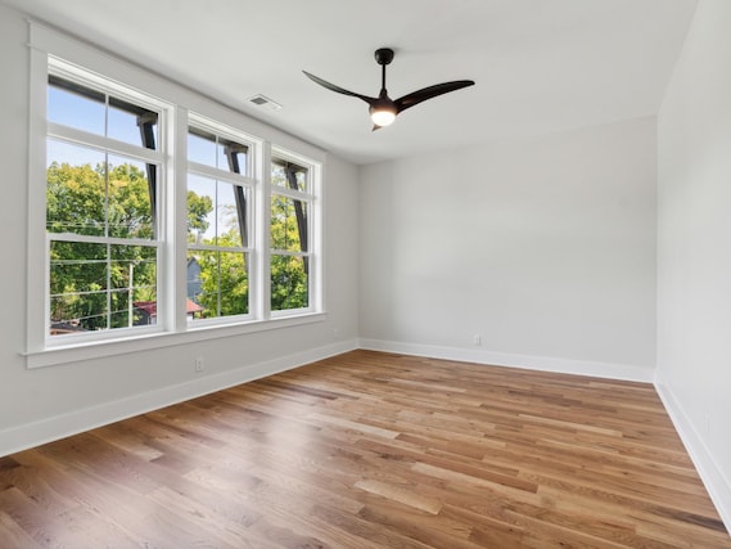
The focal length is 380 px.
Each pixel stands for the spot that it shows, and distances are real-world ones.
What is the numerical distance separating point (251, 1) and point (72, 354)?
2.69 metres

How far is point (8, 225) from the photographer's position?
246 cm

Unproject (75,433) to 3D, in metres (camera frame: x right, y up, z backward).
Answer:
(-2.07, -1.14, -2.71)

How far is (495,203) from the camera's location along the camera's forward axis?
4952 mm

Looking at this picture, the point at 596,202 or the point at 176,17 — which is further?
the point at 596,202

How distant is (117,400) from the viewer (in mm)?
2997

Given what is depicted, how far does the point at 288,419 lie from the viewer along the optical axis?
3.02m

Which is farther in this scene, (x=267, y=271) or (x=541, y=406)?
(x=267, y=271)

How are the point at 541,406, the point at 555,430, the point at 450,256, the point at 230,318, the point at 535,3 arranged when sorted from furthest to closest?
the point at 450,256
the point at 230,318
the point at 541,406
the point at 555,430
the point at 535,3

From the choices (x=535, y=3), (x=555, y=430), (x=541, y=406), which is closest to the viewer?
(x=535, y=3)

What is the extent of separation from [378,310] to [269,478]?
383 cm

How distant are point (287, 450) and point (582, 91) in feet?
13.1

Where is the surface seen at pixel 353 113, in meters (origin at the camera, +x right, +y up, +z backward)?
(-0.12, 1.70, -4.01)

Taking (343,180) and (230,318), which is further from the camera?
(343,180)

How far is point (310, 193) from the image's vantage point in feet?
17.2

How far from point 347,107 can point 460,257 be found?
2.47 m

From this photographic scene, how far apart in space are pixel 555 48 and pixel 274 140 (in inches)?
116

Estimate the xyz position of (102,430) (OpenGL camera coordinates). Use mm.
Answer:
(-1940, -1145, -2794)

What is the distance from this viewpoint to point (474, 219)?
16.7 ft

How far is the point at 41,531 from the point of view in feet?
5.57

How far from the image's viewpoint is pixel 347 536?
65.7 inches

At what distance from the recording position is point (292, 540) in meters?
1.64

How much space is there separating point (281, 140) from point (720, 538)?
4.73 metres
